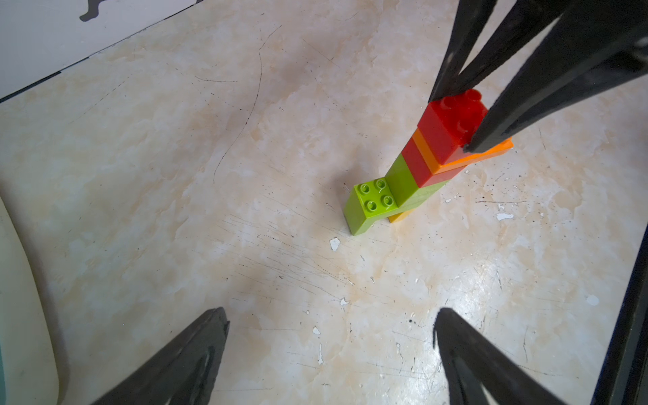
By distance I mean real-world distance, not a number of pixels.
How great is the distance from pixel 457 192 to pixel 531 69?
208mm

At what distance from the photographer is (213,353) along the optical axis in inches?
3.57

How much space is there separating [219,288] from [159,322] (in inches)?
2.32

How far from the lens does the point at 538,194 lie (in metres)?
0.281

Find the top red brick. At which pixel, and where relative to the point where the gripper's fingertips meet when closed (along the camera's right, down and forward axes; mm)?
(448, 122), offset (71, -89, 36)

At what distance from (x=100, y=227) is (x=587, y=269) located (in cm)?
53.4

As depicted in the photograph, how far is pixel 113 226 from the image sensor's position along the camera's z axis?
0.246 meters

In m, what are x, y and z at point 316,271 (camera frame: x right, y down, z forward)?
(-0.011, 0.076, 0.237)

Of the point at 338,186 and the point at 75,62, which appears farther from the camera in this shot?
the point at 75,62

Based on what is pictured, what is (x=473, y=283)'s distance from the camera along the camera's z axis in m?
0.238

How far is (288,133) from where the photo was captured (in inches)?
11.83

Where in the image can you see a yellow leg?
(397, 218)

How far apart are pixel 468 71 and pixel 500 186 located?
8.21 inches

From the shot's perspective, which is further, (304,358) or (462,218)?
(462,218)

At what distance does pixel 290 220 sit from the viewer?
25.6cm

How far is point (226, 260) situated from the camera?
0.778ft

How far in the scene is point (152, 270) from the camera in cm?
23.1

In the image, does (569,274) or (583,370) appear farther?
(569,274)

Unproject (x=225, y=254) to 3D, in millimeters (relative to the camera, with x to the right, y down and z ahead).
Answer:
(-107, 61, 240)
